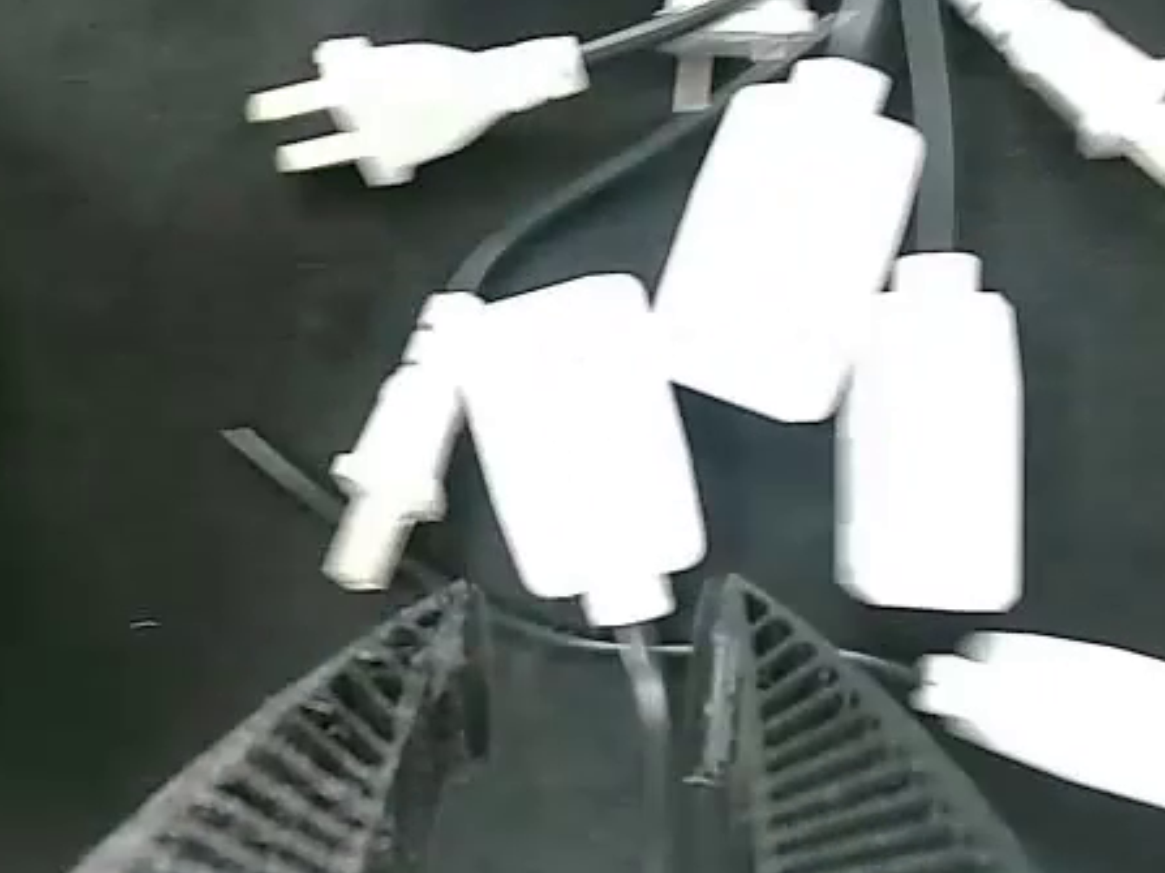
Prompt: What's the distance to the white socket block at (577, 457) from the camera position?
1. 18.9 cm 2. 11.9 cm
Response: 1. 18.9 cm

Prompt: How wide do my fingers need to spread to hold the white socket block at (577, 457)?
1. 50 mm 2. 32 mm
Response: 2. 32 mm

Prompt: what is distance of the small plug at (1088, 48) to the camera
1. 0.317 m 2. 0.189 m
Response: 2. 0.189 m

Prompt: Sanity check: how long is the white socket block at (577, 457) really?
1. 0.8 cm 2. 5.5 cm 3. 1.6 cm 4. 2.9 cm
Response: 2. 5.5 cm

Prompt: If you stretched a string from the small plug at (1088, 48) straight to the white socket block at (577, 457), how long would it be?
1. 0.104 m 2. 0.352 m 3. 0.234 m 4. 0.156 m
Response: 1. 0.104 m

